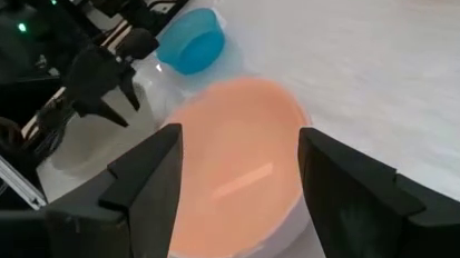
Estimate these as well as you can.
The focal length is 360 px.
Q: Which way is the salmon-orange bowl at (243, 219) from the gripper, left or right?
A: Right.
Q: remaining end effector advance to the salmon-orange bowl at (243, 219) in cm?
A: About 16.9 centimeters.
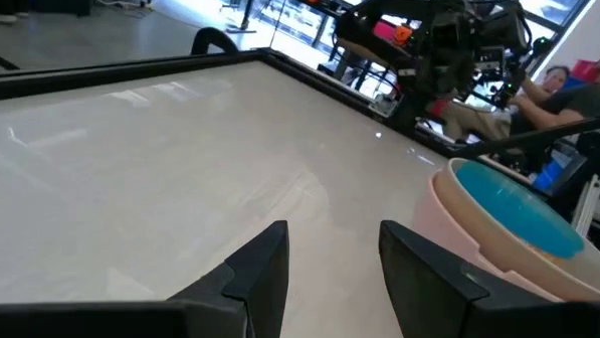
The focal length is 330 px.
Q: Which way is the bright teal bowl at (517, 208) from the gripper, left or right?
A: Right.
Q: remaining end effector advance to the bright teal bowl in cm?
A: About 23.2 centimeters.
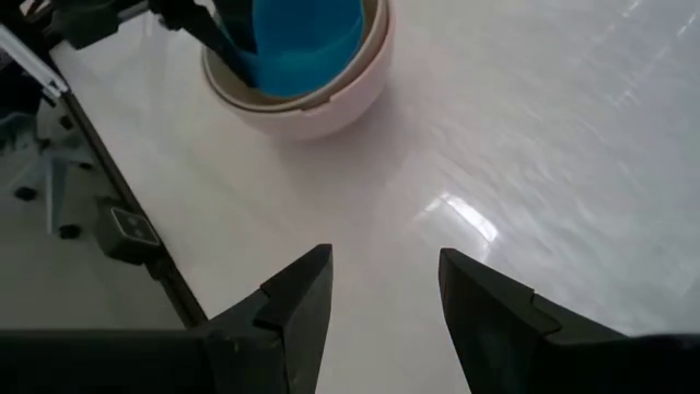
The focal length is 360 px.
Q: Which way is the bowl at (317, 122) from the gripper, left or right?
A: Left.
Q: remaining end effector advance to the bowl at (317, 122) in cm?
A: About 19.8 centimeters.
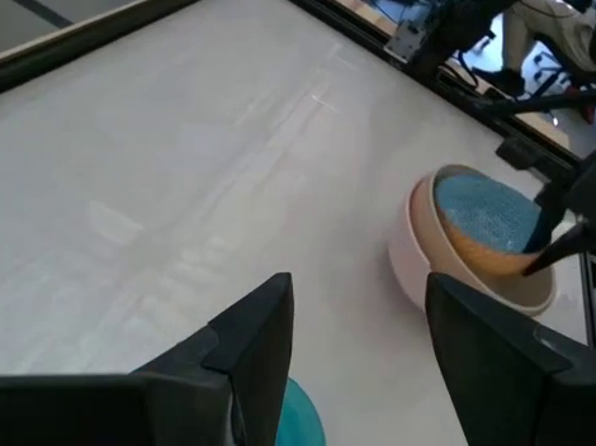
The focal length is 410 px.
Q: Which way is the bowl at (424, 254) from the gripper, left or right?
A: Right.
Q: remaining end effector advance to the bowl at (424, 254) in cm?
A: About 25.6 centimeters.
